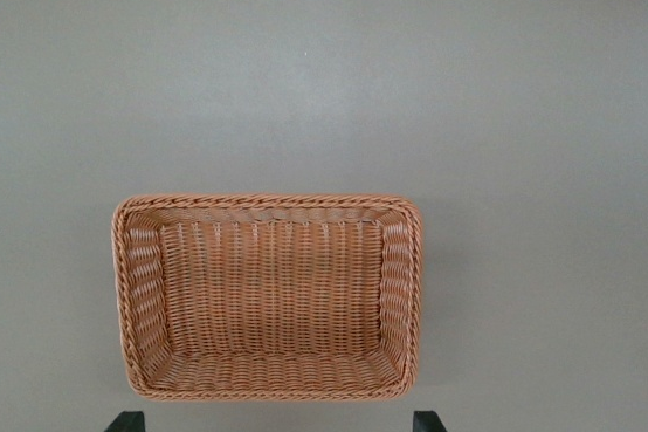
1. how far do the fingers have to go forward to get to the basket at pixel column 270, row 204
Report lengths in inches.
13.3 inches
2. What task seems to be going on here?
Unclear, perhaps reaching for a basket
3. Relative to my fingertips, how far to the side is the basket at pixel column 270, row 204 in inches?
left 1.2 inches
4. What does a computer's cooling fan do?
It moves air to carry heat away from the computer's parts.
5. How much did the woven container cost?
I can't tell its price from the photo.
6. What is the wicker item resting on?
A plain grey surface
